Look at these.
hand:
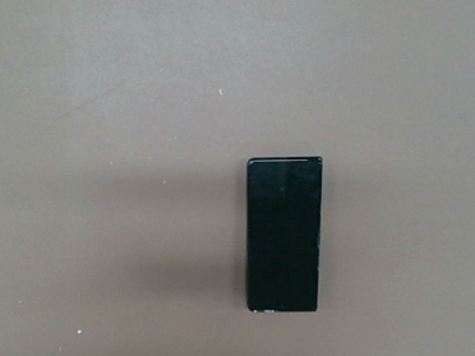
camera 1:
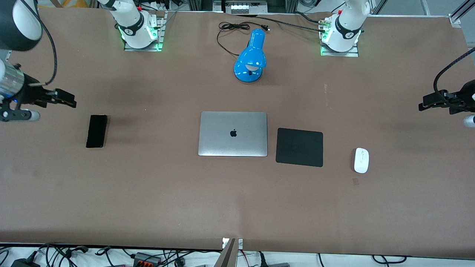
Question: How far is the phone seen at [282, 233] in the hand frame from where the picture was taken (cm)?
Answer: 49

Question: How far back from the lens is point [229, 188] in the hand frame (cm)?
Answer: 49

